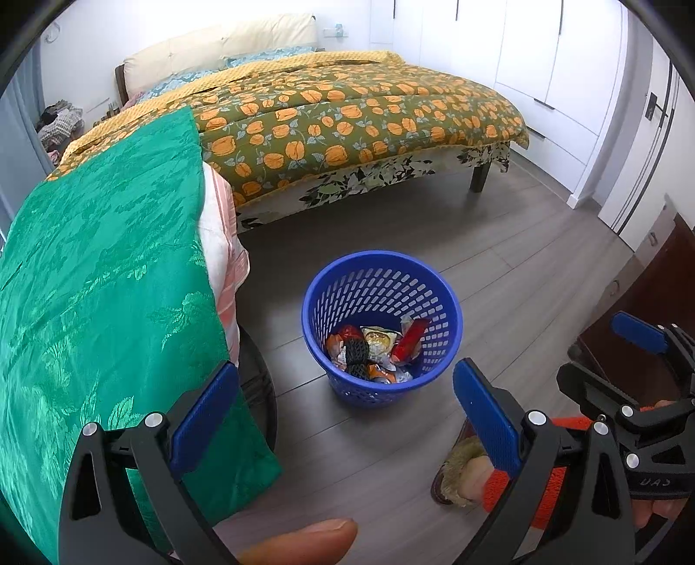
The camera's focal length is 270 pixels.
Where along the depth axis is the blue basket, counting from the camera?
17.2 inches.

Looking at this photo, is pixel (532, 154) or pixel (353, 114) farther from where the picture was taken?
Pixel (532, 154).

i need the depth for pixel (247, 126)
17.8 inches.

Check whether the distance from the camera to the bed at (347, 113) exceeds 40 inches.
No.

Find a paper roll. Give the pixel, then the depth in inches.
No paper roll in this image.

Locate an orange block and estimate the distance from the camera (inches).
Not in view.

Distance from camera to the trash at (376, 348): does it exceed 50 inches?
No.

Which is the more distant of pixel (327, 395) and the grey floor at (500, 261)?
The grey floor at (500, 261).

